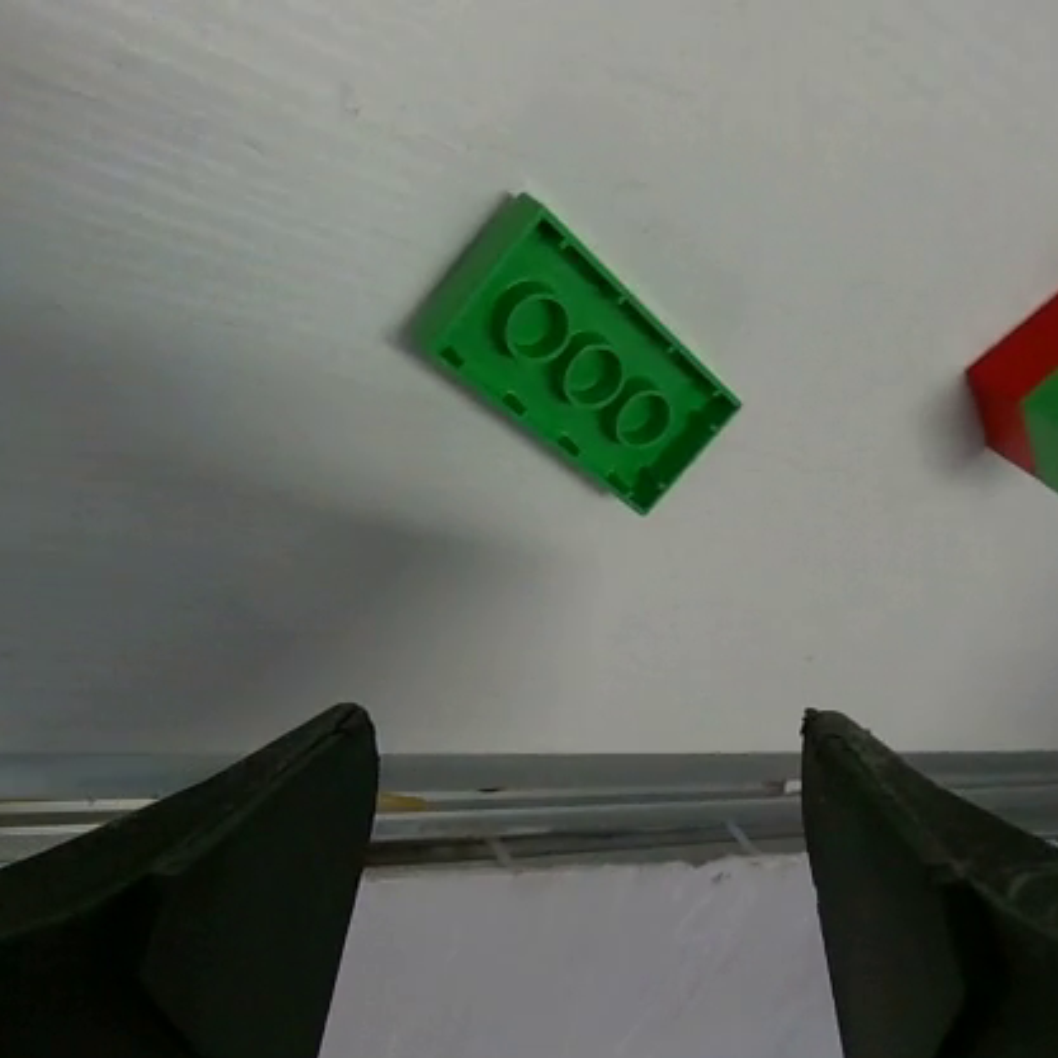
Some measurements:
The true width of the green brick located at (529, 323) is 3.2 centimetres.
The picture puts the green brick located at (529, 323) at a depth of 18.1 centimetres.
